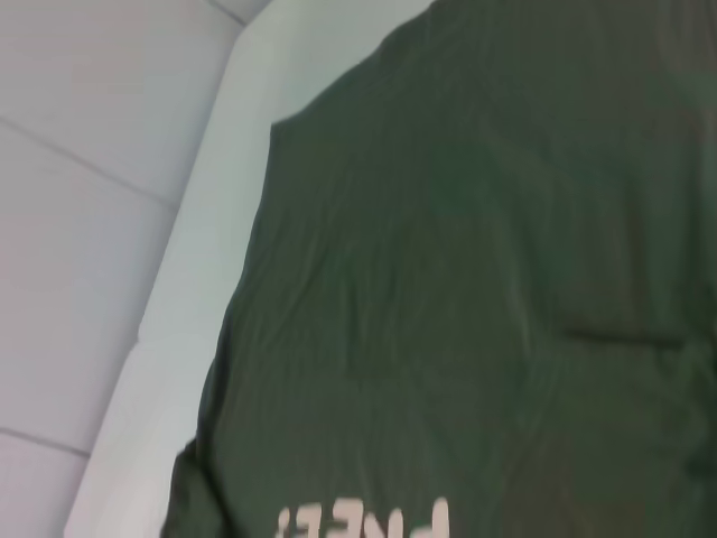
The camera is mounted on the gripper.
Q: The surface at (x=400, y=361) is how far from the camera? [centimeters] Round it.
A: 46 cm
Q: How far is the surface at (x=33, y=92) from me, looking through this camera? [centimeters] Round it.
A: 94 cm
Q: What's the depth of the surface at (x=620, y=446) in this frame? [centimeters] Round it.
A: 31 cm
Q: Camera-wise, the surface at (x=147, y=418) or the surface at (x=96, y=300), which is closer?
A: The surface at (x=147, y=418)
Q: Tell me if the surface at (x=71, y=321) is nearer to the camera than 190 cm.
A: Yep
Q: Let me know the depth of the surface at (x=17, y=479). [centimeters] Round it.
A: 83 cm
